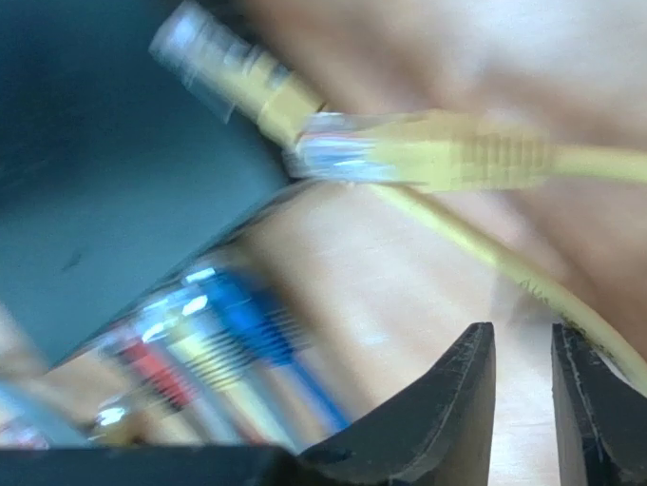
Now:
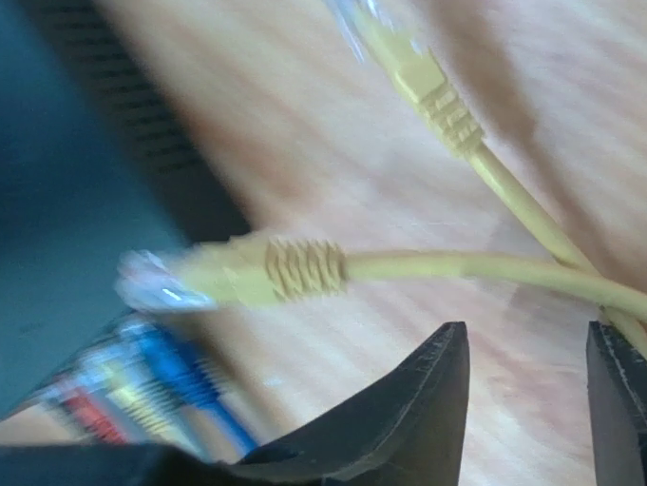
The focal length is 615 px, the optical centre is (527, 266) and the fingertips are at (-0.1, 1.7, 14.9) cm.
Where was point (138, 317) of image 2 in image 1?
[207, 260]
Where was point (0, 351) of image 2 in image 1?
[52, 288]
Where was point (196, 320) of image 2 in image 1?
[272, 267]
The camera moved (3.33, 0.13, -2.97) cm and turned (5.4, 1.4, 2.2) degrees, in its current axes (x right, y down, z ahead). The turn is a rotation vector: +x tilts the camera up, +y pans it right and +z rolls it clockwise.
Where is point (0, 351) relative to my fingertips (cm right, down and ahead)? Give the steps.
Match in image 1: (52, 288)
Lens distortion: too large to triangulate
Depth ≈ 22.1 cm
Right of the camera ≈ -19.2 cm
Down from the camera ≈ 3.1 cm
From the fingertips = (right, down, depth) - fingertips = (-19.2, 3.1, 22.1) - (-0.1, 1.7, 14.9) = (-19.1, 1.4, 7.2) cm
Is that point where the fingertips would close? no
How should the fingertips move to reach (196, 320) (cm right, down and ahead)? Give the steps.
Match in image 1: (272, 267)
Lens distortion: small
Without the rotation = (272, 267) rotated by (-5.4, -1.4, -2.2) degrees = (254, 336)
Parallax in x = 254 - 196 = 58 px
Pixels from centre = 254 - 527 = -273 px
Depth = (focal length · move right - pixels from centre · move ahead) / parallax = (615 · 3.33 - (-273) · (-2.97)) / 58 = (2047.95 - 810.81) / 58 = 1237.14 / 58 = 21.3 cm
Right of the camera = (x - centre x) · depth / focal length = (196 - 527) · 21.3 / 615 = -11.5 cm
Down from the camera = (y - centre y) · depth / focal length = (320 - 266) · 21.3 / 615 = 1.9 cm
From the fingertips = (right, down, depth) - fingertips = (-11.5, 1.9, 21.3) - (-0.1, 1.7, 14.9) = (-11.4, 0.2, 6.4) cm
Is that point where the fingertips would close? no
